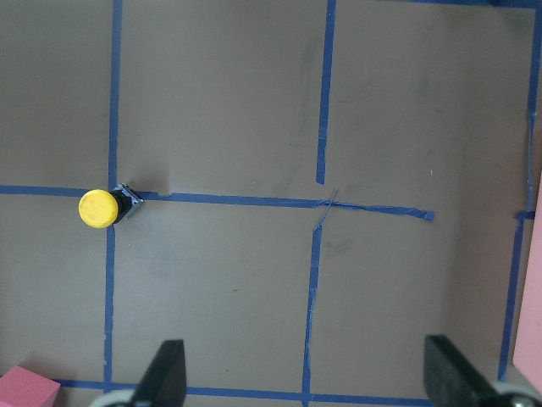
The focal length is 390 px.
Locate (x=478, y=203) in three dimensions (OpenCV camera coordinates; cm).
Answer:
(24.0, -0.1, 45.5)

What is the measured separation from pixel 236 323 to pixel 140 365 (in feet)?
0.428

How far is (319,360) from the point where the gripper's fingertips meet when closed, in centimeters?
34.6

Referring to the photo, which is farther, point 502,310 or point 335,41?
point 502,310

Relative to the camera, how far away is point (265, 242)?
0.463 meters

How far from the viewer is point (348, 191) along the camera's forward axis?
456 mm

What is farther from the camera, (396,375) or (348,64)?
(396,375)

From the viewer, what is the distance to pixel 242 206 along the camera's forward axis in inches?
18.08

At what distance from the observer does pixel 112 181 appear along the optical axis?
1.503 ft

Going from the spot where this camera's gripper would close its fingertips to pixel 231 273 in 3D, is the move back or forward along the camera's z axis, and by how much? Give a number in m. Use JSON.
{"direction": "forward", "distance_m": 0.307}

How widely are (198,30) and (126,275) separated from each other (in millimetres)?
296

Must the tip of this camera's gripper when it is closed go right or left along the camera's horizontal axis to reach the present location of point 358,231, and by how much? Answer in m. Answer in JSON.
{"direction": "right", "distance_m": 0.089}

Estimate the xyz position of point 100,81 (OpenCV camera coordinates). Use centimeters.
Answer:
(-19.5, -14.0, 44.7)

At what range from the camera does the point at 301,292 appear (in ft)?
1.538

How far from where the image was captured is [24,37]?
443mm

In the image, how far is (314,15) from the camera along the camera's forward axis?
43.6 cm

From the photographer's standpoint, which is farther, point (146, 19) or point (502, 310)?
point (502, 310)

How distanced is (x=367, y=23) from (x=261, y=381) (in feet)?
1.434

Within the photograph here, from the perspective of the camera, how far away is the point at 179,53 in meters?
0.442

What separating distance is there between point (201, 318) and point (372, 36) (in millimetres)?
381

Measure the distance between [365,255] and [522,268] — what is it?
18.6 cm

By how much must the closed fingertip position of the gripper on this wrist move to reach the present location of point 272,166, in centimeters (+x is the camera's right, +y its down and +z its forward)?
(-1.2, -10.2, 29.4)

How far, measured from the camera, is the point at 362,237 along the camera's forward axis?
18.15 inches

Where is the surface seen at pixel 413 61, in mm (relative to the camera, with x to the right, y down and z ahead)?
(158, -160, 440)

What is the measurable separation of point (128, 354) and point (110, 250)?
0.425 ft
